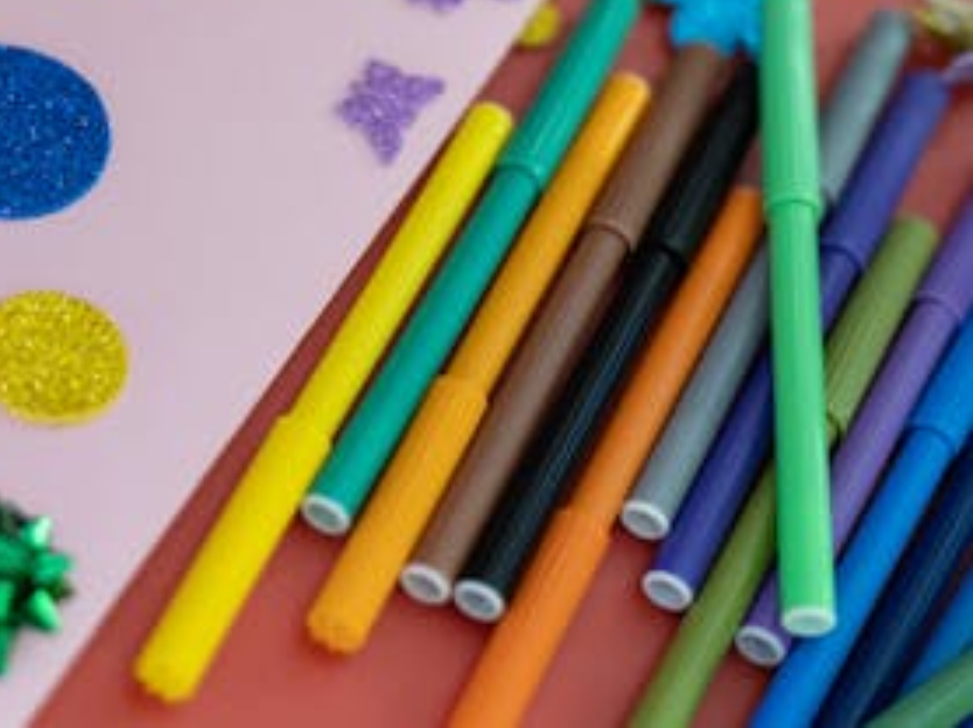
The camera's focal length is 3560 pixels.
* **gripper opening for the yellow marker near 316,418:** 0.009 metres
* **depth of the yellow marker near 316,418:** 0.692 metres
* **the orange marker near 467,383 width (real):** 0.009 metres
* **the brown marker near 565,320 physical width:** 0.010 metres
